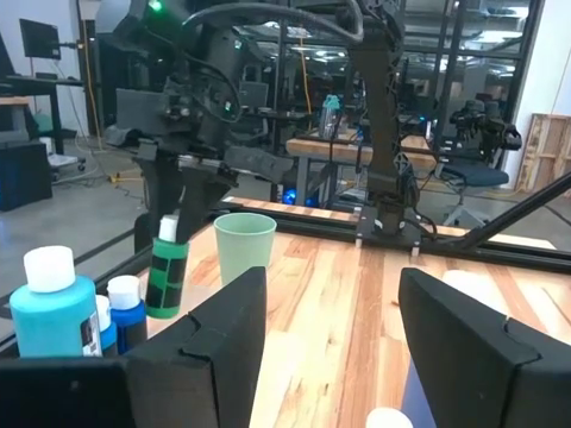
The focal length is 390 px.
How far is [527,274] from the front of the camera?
65.1 centimetres

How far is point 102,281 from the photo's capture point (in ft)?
1.748

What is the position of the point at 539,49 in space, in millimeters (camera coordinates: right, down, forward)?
(2378, -1544, 3454)

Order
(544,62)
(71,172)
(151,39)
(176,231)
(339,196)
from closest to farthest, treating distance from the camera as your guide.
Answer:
(151,39)
(176,231)
(339,196)
(544,62)
(71,172)

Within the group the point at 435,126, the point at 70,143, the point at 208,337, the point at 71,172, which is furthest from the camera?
the point at 70,143

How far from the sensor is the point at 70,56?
4148 millimetres

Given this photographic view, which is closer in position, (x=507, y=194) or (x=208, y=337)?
(x=208, y=337)

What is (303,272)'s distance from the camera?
2.024 feet

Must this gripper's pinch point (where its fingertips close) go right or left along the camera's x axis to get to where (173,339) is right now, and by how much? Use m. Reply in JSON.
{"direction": "left", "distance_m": 0.035}

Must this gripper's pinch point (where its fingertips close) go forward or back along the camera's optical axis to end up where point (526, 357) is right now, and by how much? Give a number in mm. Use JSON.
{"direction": "back", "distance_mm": 50}

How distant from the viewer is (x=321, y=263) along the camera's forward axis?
65.4cm

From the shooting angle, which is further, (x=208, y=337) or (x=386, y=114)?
(x=386, y=114)

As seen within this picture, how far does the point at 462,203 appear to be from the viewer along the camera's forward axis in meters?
3.105

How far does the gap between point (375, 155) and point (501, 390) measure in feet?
2.077

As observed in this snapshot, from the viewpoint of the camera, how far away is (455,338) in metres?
0.075

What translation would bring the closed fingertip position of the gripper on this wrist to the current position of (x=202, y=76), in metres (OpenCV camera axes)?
(-0.091, -0.144, 0.244)

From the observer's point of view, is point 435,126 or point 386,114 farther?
point 435,126

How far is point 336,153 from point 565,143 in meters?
2.946

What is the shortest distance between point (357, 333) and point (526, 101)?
13.189 feet

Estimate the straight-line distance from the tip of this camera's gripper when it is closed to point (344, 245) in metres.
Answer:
0.635

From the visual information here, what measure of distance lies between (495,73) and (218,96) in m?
3.998

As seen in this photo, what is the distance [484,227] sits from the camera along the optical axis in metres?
0.694

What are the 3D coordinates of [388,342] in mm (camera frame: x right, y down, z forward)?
(123, 154, 452)

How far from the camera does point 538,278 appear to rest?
63.3 cm

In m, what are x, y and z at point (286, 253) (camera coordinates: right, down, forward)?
(0.002, 0.071, 0.685)

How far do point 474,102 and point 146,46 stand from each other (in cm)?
230.5

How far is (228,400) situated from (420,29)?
4049mm
